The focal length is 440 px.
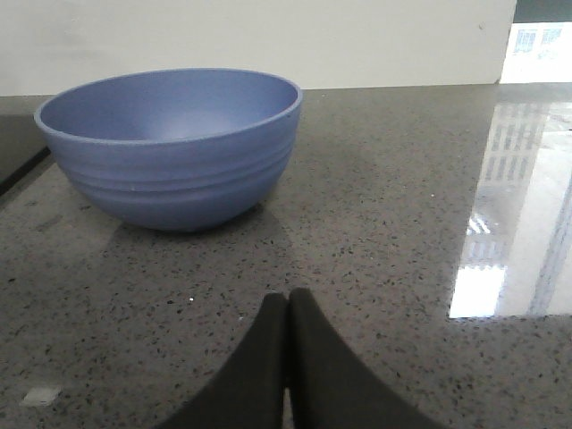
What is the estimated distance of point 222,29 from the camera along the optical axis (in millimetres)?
516

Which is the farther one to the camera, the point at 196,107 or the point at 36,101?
the point at 36,101

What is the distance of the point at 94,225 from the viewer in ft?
0.906

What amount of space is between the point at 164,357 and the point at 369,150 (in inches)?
9.96

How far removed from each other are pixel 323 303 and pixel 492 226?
0.127 m

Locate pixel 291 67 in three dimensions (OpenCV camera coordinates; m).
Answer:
(0.003, -0.169, 0.539)

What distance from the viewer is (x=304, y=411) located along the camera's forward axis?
0.072m

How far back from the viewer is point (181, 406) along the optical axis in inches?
6.44

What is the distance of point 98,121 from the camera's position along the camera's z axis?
0.292 meters

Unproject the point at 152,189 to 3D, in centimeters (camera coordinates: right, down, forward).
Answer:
(-6.7, -0.8, 21.5)

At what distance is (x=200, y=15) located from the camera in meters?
0.508

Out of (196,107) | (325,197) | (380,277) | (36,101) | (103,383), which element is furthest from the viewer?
(36,101)

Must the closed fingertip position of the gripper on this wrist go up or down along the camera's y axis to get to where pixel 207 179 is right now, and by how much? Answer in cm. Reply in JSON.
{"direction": "up", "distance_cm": 4.5}

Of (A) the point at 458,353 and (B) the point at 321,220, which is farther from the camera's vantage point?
(B) the point at 321,220

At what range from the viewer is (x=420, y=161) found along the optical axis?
35.4cm

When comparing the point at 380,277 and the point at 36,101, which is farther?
the point at 36,101

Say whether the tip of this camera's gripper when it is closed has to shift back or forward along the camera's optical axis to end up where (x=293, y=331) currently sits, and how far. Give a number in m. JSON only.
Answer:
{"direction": "back", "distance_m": 0.025}

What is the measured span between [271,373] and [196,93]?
284 millimetres

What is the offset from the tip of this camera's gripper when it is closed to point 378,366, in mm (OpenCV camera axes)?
(35, 34, 61)

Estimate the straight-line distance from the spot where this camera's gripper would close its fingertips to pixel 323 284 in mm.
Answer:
106

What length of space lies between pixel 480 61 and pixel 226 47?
31.1 cm

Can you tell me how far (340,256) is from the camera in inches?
9.57

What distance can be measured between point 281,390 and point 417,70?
0.537m

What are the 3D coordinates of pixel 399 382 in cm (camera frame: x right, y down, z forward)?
(4.3, 6.9, 17.2)

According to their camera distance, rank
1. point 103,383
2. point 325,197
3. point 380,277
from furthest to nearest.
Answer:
1. point 325,197
2. point 380,277
3. point 103,383

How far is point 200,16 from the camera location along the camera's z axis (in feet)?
1.668

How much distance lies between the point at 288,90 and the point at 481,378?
0.646 feet
